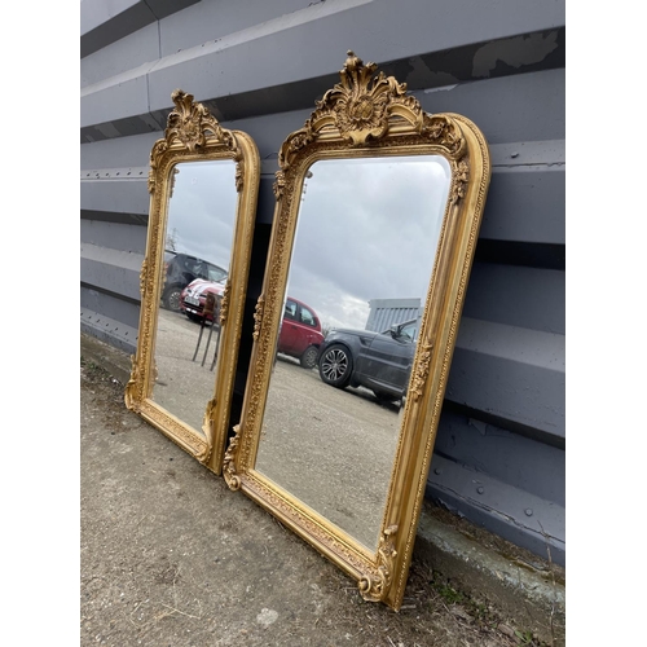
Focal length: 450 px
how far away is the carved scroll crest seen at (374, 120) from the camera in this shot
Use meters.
The carved scroll crest seen at (374, 120) sits about 1.338 m away.
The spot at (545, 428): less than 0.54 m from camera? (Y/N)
N
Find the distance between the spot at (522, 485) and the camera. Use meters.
Close to 1.340 m.
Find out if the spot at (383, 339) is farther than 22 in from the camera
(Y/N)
Y
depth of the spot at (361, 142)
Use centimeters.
Approximately 138.2 cm.
